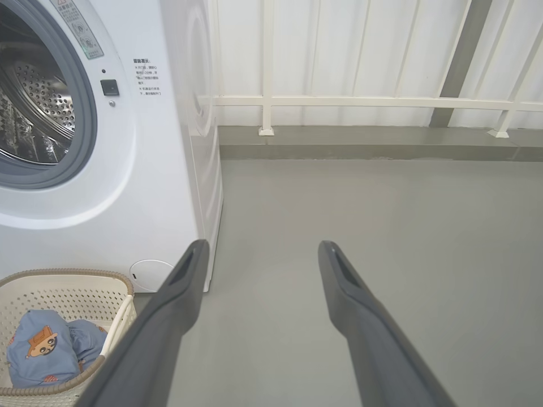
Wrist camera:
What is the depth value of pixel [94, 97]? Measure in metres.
I'd estimate 0.402 metres.
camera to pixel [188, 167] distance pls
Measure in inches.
It's about 18.1 inches away.
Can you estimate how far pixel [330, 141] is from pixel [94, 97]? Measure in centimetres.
Looks like 105.4 centimetres.
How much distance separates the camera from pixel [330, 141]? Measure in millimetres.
That's 1310 millimetres.
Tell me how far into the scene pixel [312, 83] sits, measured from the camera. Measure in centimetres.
Looks like 133.3 centimetres.
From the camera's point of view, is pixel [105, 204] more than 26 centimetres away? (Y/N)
Y.
